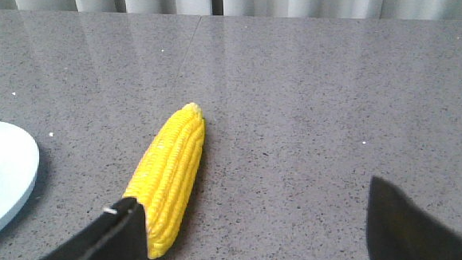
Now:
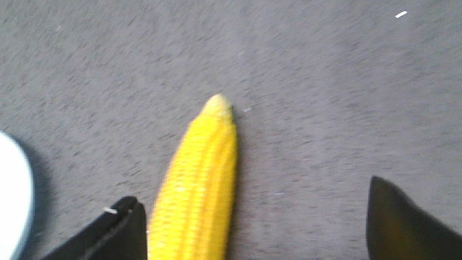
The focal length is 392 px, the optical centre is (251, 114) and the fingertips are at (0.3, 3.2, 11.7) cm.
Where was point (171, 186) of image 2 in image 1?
[153, 146]
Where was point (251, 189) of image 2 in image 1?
[215, 167]
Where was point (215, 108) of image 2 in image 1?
[191, 108]
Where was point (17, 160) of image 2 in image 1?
[29, 144]
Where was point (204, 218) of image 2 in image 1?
[177, 164]
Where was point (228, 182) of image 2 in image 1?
[197, 150]
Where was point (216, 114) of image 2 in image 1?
[191, 110]
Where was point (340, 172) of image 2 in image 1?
[284, 156]
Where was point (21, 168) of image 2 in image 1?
[31, 151]
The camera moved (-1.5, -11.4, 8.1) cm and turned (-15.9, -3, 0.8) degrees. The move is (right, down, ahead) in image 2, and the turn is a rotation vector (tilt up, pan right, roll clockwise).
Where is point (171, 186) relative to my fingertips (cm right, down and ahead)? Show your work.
Match in image 1: (153, 146)
Lens distortion: small
With the camera's turn undone = (153, 146) rotated by (15.9, 3, -0.8) degrees = (173, 38)
Shift in y = 38 - 186 = -148 px
Pixels from centre = 38 - 114 = -76 px
Depth = (focal length * move down - pixels from centre * move ahead) / shift = (392 * (-11.4) - (-76) * 8.1) / (-148) = (-4468.8 - (-615.6)) / (-148) = -3853.2 / (-148) = 26.0 cm
Right of the camera = (x - centre x) * depth / focal length = (171 - 251) * 26.0 / 392 = -5.3 cm
Down from the camera = (y - centre y) * depth / focal length = (186 - 114) * 26.0 / 392 = 4.8 cm
From the fingertips = (right, down, depth) - fingertips = (-5.3, 4.8, 26.0) - (0.3, 3.2, 11.7) = (-5.6, 1.6, 14.3) cm
Between the fingers? no
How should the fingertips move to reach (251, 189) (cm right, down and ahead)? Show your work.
Match in image 1: (215, 167)
Lens distortion: small
With the camera's turn undone = (215, 167) rotated by (15.9, 3, -0.8) degrees = (236, 58)
Shift in y = 58 - 189 = -131 px
Pixels from centre = 58 - 114 = -56 px
Depth = (focal length * move down - pixels from centre * move ahead) / shift = (392 * (-11.4) - (-56) * 8.1) / (-131) = (-4468.8 - (-453.6)) / (-131) = -4015.2 / (-131) = 30.7 cm
Right of the camera = (x - centre x) * depth / focal length = (251 - 251) * 30.7 / 392 = 0.0 cm
Down from the camera = (y - centre y) * depth / focal length = (189 - 114) * 30.7 / 392 = 5.9 cm
From the fingertips = (right, down, depth) - fingertips = (0.0, 5.9, 30.7) - (0.3, 3.2, 11.7) = (-0.3, 2.7, 19.0) cm
Between the fingers? no
